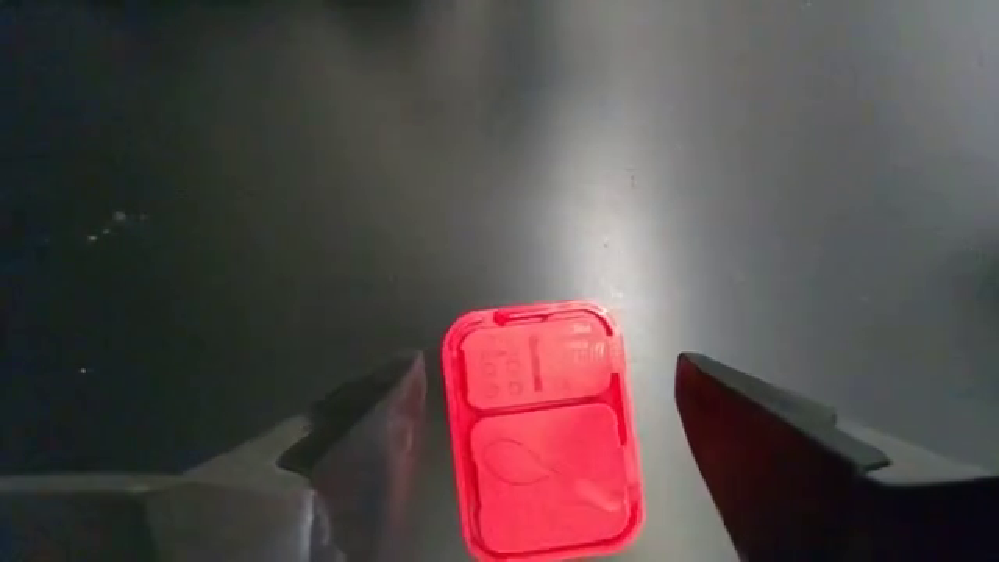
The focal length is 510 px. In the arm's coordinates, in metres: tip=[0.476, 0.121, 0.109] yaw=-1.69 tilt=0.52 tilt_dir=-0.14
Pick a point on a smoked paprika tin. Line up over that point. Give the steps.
Smoked paprika tin: at (543, 425)
Spot straight below the gripper: (547, 370)
Error right in the picture ≈ -0.001 m
Error up in the picture ≈ -0.013 m
Picture right, in the arm's axes = (cos(yaw), sin(yaw)) = (cos(-1.69), sin(-1.69)) = (-0.119, -0.993)
Picture up, in the arm's axes = (-sin(yaw), cos(yaw)) = (0.993, -0.119)
Move = error right × picture right + error up × picture up = -0.001 × (-0.119, -0.993) + (-0.013) × (0.993, -0.119) = (-0.013, 0.003) m
New position = tip + move = (0.476, 0.121) + (-0.013, 0.003) = (0.463, 0.124) m
Distance to move = √((-0.013)² + 0.003²) = 0.013 m
Lined up to begin with (within 0.02 m)? 0.013 < 0.02, so yes
